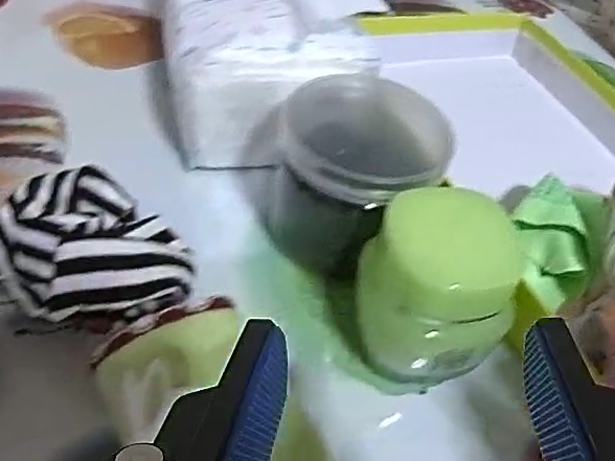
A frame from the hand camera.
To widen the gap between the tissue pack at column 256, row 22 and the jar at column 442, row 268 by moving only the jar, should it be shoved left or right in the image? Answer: Right
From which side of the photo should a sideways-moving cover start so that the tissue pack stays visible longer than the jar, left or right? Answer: Right
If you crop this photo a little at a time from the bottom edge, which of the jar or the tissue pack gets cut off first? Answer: The jar
